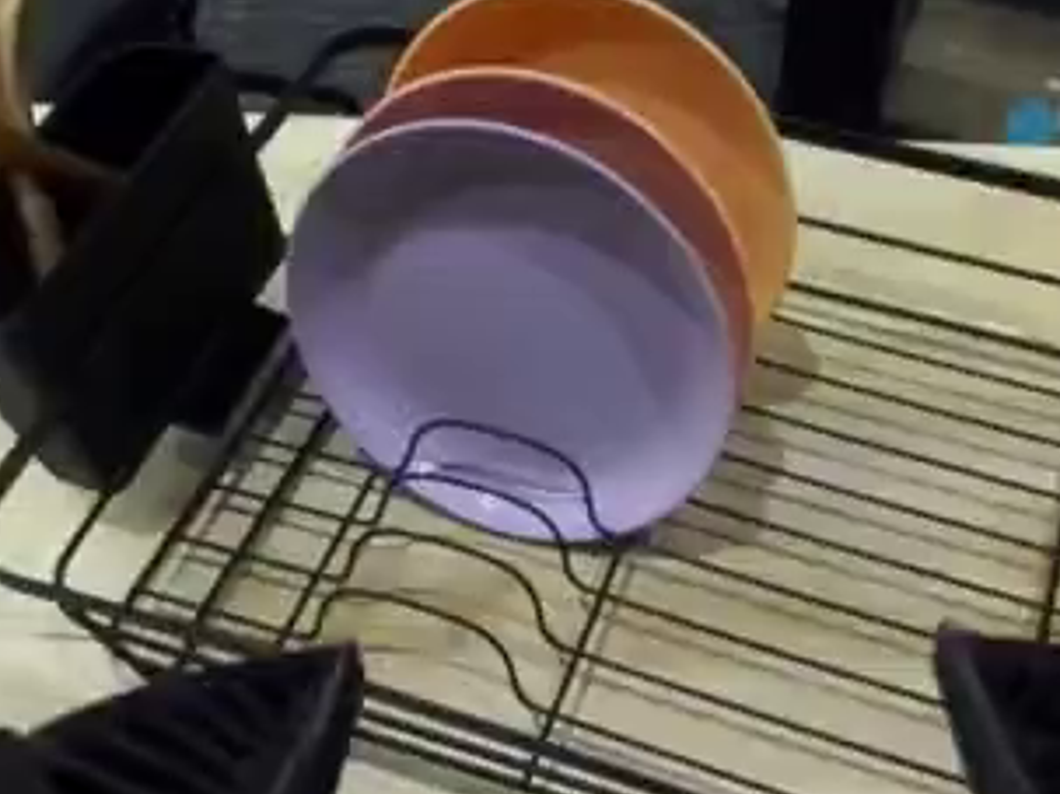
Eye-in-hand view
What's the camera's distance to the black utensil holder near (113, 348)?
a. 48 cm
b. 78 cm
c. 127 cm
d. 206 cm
a
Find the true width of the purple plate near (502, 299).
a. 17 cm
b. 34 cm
a
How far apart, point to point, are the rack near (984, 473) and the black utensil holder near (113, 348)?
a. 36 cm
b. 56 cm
a
